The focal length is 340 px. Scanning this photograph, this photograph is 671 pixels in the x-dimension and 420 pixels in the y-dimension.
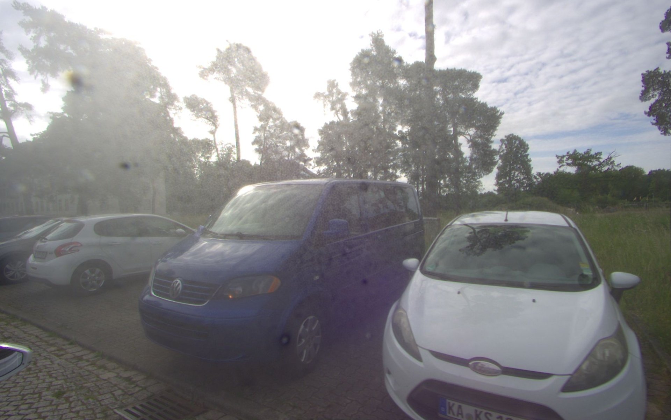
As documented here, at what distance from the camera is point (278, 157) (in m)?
66.3

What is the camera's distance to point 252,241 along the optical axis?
3.33 meters

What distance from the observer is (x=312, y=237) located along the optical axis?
335 centimetres

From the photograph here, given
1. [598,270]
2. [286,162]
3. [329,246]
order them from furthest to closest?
[286,162]
[329,246]
[598,270]

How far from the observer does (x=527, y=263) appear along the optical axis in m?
3.89

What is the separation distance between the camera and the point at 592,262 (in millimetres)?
2809

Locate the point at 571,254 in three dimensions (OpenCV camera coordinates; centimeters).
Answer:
(256, 40, 374)

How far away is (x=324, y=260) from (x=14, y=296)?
22.1ft

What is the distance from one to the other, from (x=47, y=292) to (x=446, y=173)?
5229 centimetres

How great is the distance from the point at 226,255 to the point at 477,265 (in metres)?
2.91

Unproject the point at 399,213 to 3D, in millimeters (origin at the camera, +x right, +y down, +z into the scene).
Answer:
(994, -43, 5383)

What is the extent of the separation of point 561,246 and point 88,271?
7847 millimetres

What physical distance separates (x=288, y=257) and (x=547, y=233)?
8.79ft

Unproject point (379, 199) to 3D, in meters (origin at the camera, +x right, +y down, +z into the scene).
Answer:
(0.62, -0.23, 4.84)

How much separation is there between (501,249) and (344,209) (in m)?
2.23

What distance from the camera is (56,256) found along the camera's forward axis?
20.7 ft

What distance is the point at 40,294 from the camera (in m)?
6.62

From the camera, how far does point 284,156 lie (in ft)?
207

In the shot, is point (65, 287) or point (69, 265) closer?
point (69, 265)

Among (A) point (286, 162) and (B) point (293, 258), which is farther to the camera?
(A) point (286, 162)

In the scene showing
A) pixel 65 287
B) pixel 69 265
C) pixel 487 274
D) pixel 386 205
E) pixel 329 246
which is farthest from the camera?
pixel 65 287

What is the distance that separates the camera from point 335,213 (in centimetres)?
461
